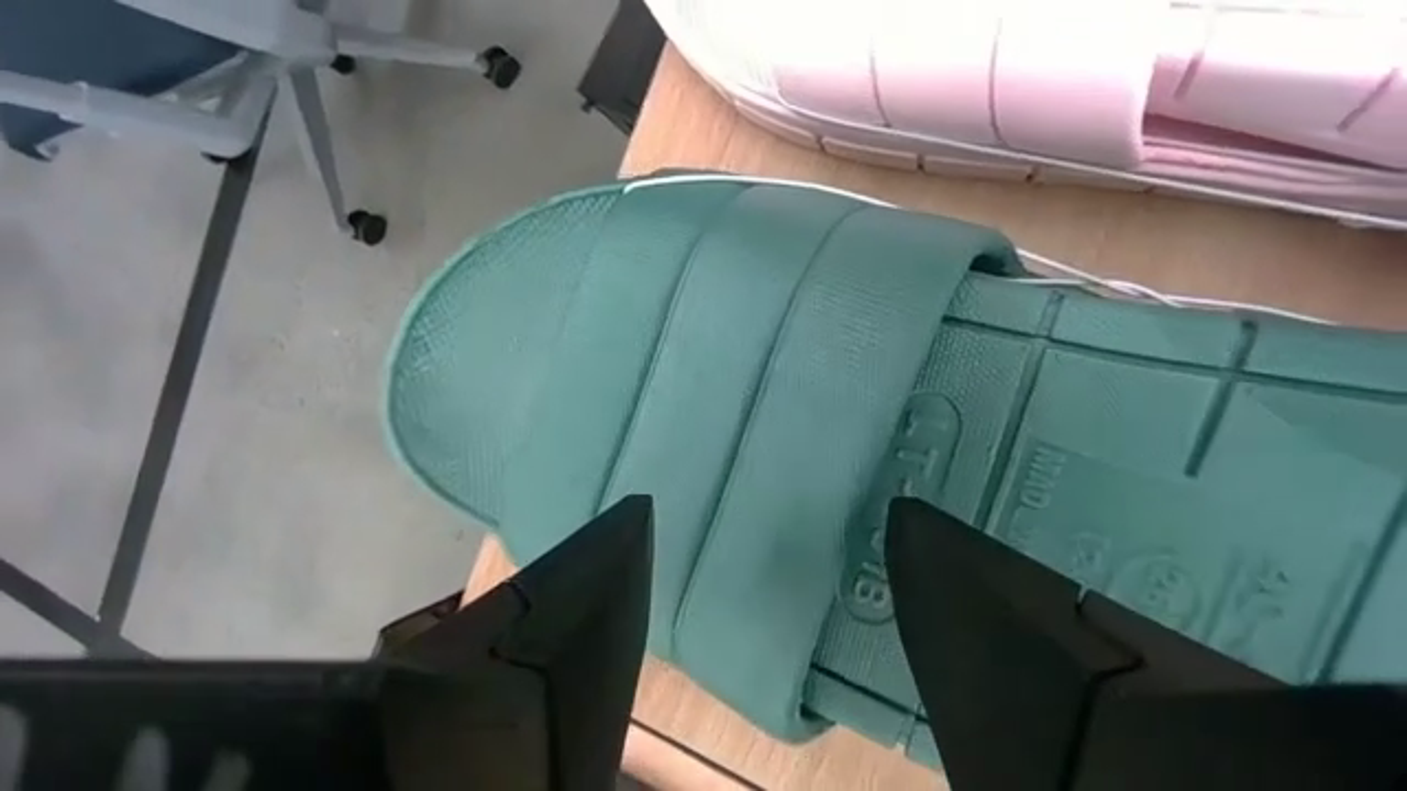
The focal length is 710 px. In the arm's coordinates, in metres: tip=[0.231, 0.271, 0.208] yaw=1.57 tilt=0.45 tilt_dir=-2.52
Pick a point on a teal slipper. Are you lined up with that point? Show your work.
Teal slipper: pixel (726, 376)
Going straight down, the gripper lands at: (796, 509)
Error right in the picture: about -0.014 m
Error up in the picture: about 0.024 m
Picture right, in the arm's axes = (cos(yaw), sin(yaw)) = (cos(1.57), sin(1.57)) = (0.001, 1.000)
Picture up, in the arm's axes = (-sin(yaw), cos(yaw)) = (-1.000, 0.001)
Move = error right * picture right + error up * picture up = -0.014 * (0.001, 1.000) + 0.024 * (-1.000, 0.001) = (-0.024, -0.014) m
Goal = tip + move = (0.231, 0.271) + (-0.024, -0.014) = (0.207, 0.257) m
Length of the move = sqrt((-0.024)^2 + (-0.014)^2) = 0.028 m
Lined up (within 0.02 m)? 0.028 >= 0.02, so no
